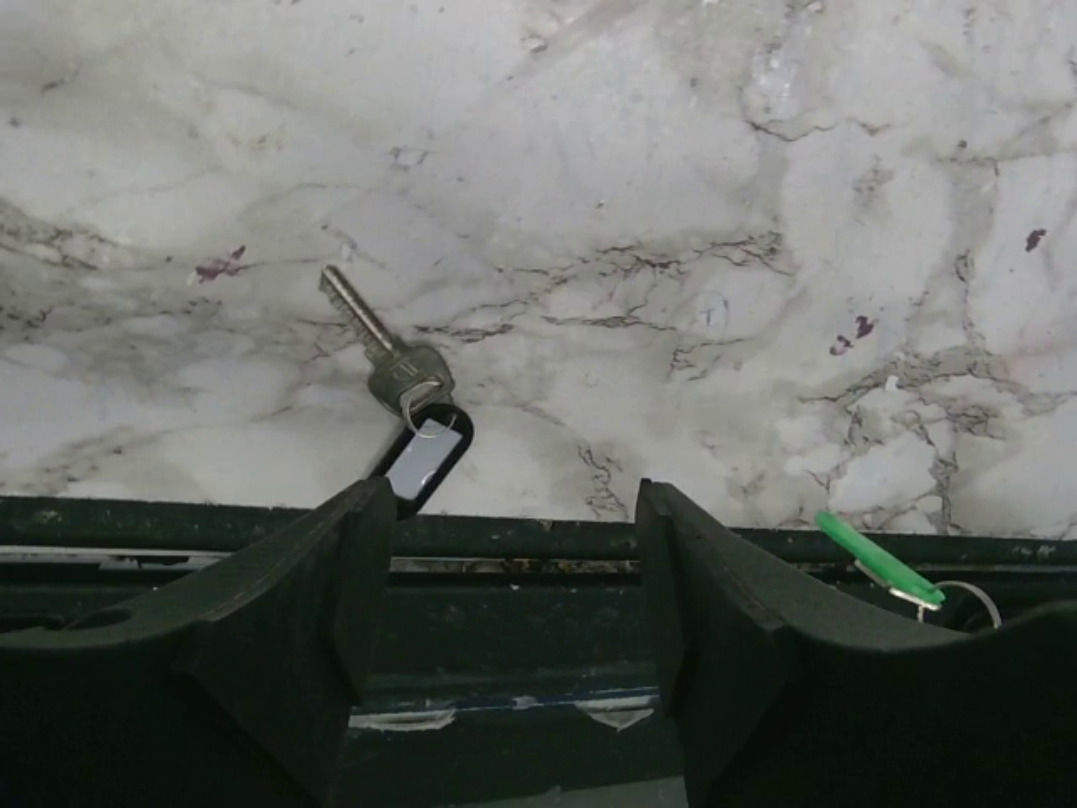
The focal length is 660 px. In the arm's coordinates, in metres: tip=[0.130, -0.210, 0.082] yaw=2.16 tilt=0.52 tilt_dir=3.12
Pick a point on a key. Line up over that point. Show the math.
Key: at (409, 377)
Spot straight below the gripper: (453, 380)
Offset right in the image ≈ -0.013 m
Offset up in the image ≈ 0.002 m
Image right, in the arm's axes = (cos(yaw), sin(yaw)) = (cos(2.16), sin(2.16)) = (-0.556, 0.831)
Image up, in the arm's axes = (-sin(yaw), cos(yaw)) = (-0.831, -0.556)
Move = offset right * image right + offset up * image up = -0.013 * (-0.556, 0.831) + 0.002 * (-0.831, -0.556) = (0.006, -0.012) m
Goal = tip + move = (0.130, -0.210) + (0.006, -0.012) = (0.136, -0.222) m
Length of the move = sqrt(0.006^2 + (-0.012)^2) = 0.013 m
Lined up to begin with (within 0.02 m)? 0.013 < 0.02, so yes
